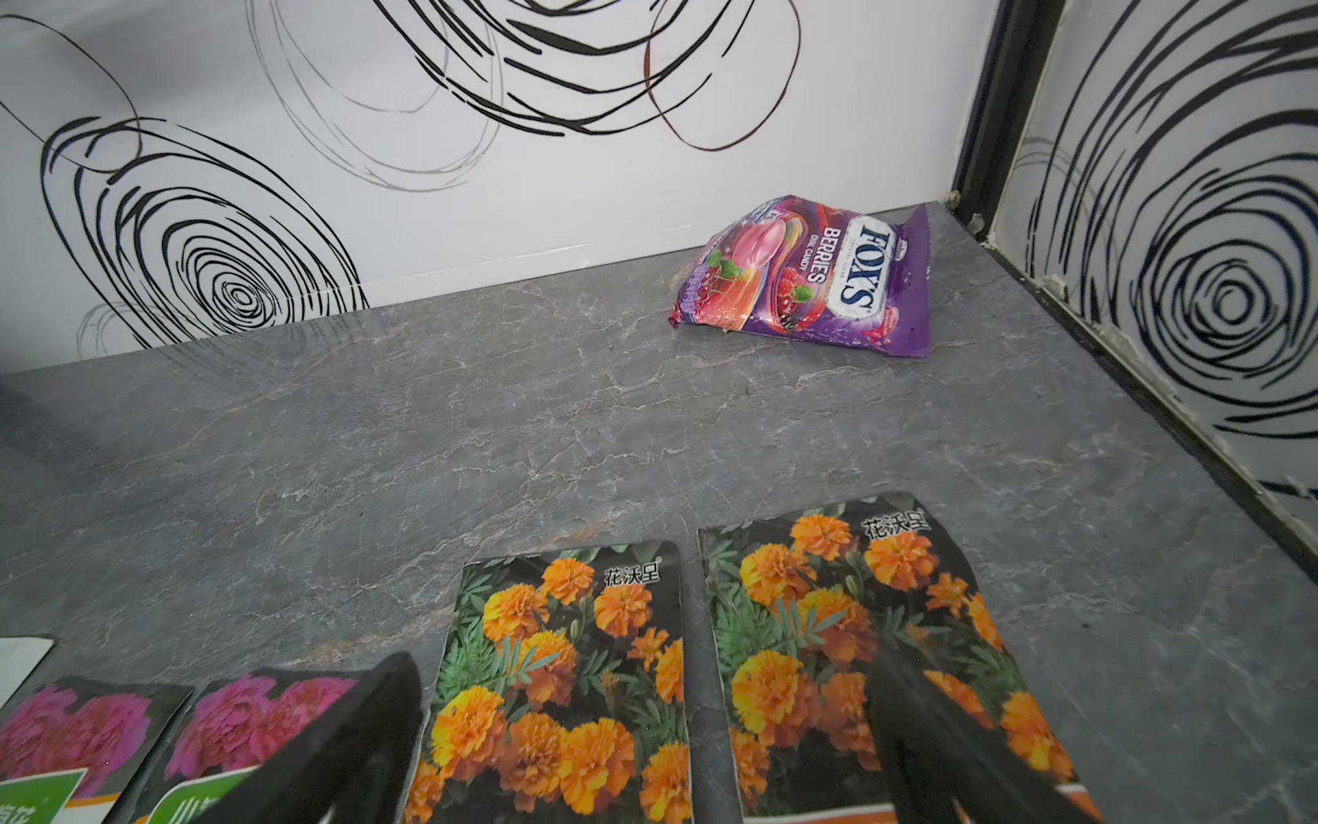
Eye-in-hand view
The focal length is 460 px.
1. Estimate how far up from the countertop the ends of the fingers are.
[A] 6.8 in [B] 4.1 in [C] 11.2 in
[B] 4.1 in
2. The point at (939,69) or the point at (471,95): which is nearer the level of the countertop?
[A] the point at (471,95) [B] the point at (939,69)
[B] the point at (939,69)
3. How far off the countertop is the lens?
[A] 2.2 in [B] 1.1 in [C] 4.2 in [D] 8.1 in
[D] 8.1 in
